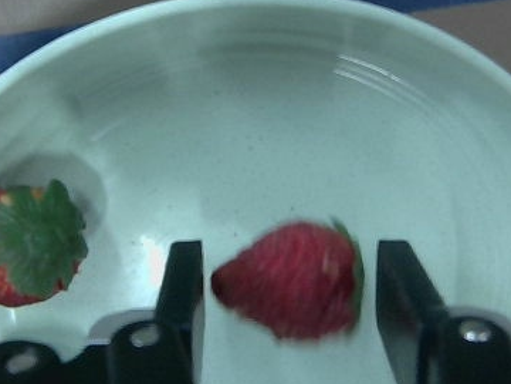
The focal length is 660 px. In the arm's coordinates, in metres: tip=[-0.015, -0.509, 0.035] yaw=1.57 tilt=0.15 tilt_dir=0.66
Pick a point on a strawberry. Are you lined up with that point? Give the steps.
Strawberry: at (17, 238)
Where the gripper would land: (293, 277)
Error right in the picture ~ -0.063 m
Error up in the picture ~ 0.013 m
Picture right, in the arm's axes = (cos(yaw), sin(yaw)) = (cos(1.57), sin(1.57)) = (0.001, 1.000)
Picture up, in the arm's axes = (-sin(yaw), cos(yaw)) = (-1.000, 0.001)
Move = error right * picture right + error up * picture up = -0.063 * (0.001, 1.000) + 0.013 * (-1.000, 0.001) = (-0.013, -0.063) m
Target = tip + move = (-0.015, -0.509) + (-0.013, -0.063) = (-0.028, -0.572) m
Length of the move = sqrt((-0.013)**2 + (-0.063)**2) = 0.064 m
Lined up (within 0.02 m)? 0.064 >= 0.02, so no
